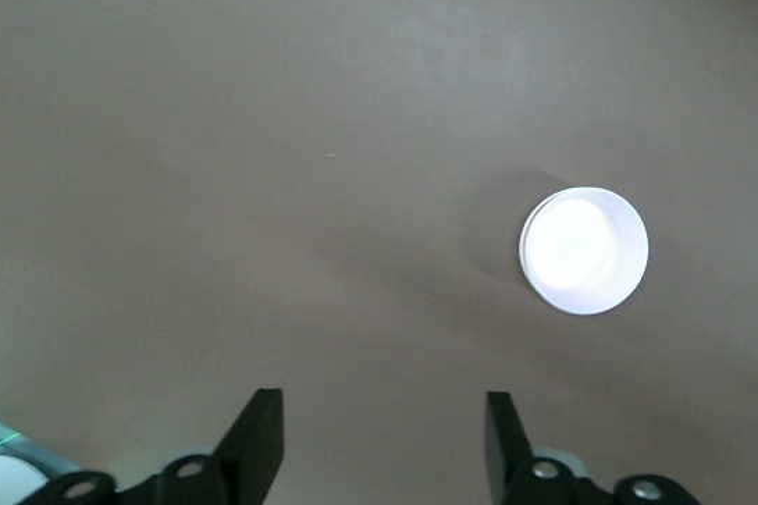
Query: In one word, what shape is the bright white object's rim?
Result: round
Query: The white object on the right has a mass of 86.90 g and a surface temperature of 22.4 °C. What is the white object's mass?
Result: 86.90 g
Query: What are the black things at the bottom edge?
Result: gripper fingers
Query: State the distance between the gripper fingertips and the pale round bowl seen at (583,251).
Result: Around 42.6 centimeters, I'd say.
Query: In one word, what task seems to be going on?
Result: grasping
